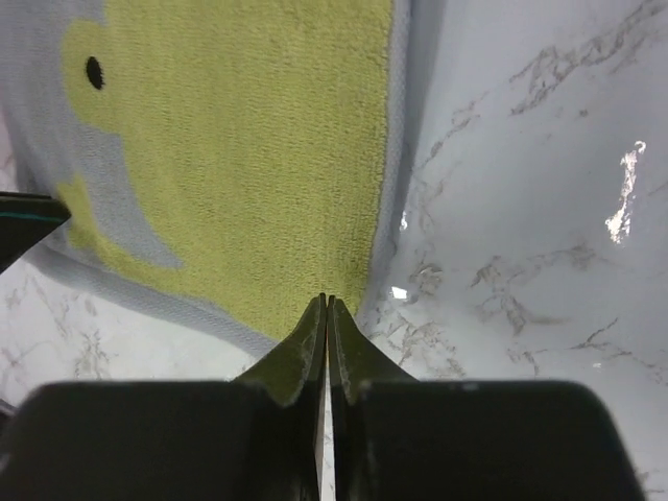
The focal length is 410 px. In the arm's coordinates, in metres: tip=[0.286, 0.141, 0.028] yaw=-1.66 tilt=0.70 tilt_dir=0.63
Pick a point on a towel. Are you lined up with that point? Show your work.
Towel: at (214, 140)
Spot straight below the gripper: (348, 290)
Error right in the image ≈ -0.061 m
Error up in the image ≈ 0.056 m
Image right, in the arm's axes = (cos(yaw), sin(yaw)) = (cos(-1.66), sin(-1.66)) = (-0.089, -0.996)
Image up, in the arm's axes = (-sin(yaw), cos(yaw)) = (0.996, -0.089)
Move = error right * image right + error up * image up = -0.061 * (-0.089, -0.996) + 0.056 * (0.996, -0.089) = (0.061, 0.056) m
New position = tip + move = (0.286, 0.141) + (0.061, 0.056) = (0.347, 0.197) m
Length of the move = sqrt(0.061^2 + 0.056^2) = 0.083 m
Lined up (within 0.02 m)? 0.083 >= 0.02, so no
